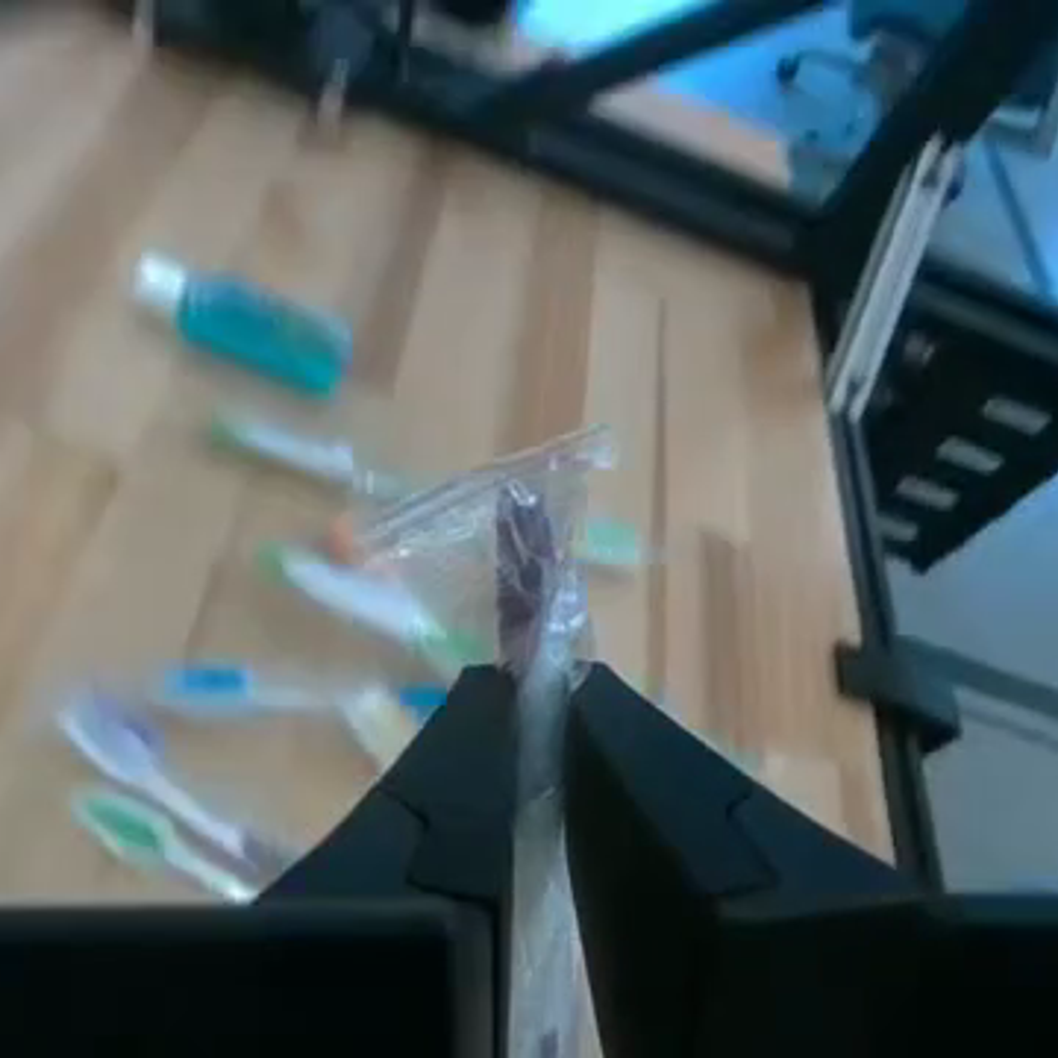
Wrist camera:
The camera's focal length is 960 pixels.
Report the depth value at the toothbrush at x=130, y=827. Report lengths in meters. ~0.28 meters.
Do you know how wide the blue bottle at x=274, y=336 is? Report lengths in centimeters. ~3 centimeters.
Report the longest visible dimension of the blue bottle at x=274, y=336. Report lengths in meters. ~0.09 meters.
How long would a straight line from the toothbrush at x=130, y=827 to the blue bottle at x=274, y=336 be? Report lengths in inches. ~8 inches.
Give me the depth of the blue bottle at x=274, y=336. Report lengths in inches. ~15 inches.
